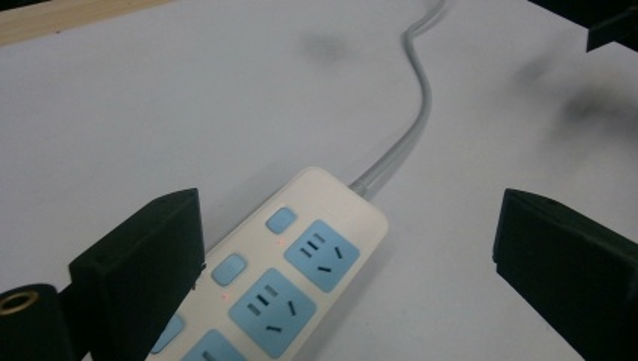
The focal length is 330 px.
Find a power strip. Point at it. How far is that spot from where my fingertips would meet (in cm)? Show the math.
Where the fingertips would meet: pixel (347, 202), depth ≈ 11.4 cm
Power strip: pixel (286, 260), depth ≈ 18.9 cm
Forward = object depth − fingertip depth = 18.9 − 11.4 = 7.5 cm
Right of the fingertips ≈ -2.8 cm
Down from the fingertips ≈ 3.9 cm
Distance = √(forward² + right² + down²) = √(7.5² + (-2.8)² + 3.9²) = 8.9 cm
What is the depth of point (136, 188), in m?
0.23
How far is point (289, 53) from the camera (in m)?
0.35
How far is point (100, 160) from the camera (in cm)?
23.7
